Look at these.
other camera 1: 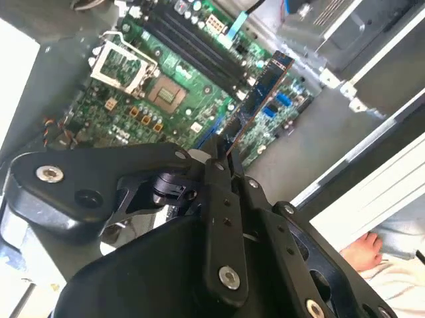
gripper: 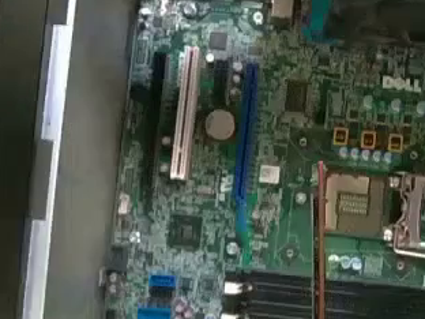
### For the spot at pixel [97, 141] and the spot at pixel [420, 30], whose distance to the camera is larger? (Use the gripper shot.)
the spot at pixel [97, 141]

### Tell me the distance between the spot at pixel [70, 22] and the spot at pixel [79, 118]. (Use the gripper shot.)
8.9 centimeters

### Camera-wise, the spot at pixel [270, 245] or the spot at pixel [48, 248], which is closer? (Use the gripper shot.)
the spot at pixel [48, 248]

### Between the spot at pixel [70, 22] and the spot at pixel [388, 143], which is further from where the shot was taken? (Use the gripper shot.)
the spot at pixel [388, 143]

